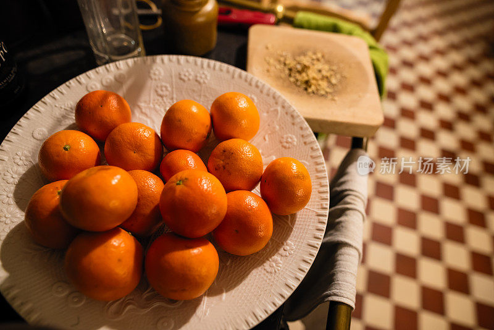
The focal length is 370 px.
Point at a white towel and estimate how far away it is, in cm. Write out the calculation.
Pixel: (336, 244)
Opposite edges: (302, 317), (364, 151)
Apparent size = sqrt((364 - 302)^2 + (317 - 151)^2) = 177 px
Physical size: about 16.9 cm
Distance = focal length * physical size / apparent size = 370 * 16.9 / 177 = 35.3 cm
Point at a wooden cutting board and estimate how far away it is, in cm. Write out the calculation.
Pixel: (336, 52)
Opposite edges: (251, 27), (381, 121)
Apparent size = sqrt((381 - 251)^2 + (121 - 27)^2) = 160 px
Physical size: about 20.7 cm
Distance = focal length * physical size / apparent size = 370 * 20.7 / 160 = 47.9 cm
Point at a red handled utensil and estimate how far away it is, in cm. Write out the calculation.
Pixel: (243, 17)
Opposite edges: (218, 16), (275, 19)
Apparent size = sqrt((275 - 218)^2 + (19 - 16)^2) = 57 px
Physical size: about 8.1 cm
Distance = focal length * physical size / apparent size = 370 * 8.1 / 57 = 52.6 cm
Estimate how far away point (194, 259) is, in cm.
27.5
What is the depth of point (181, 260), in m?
0.273
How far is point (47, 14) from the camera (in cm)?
45.1
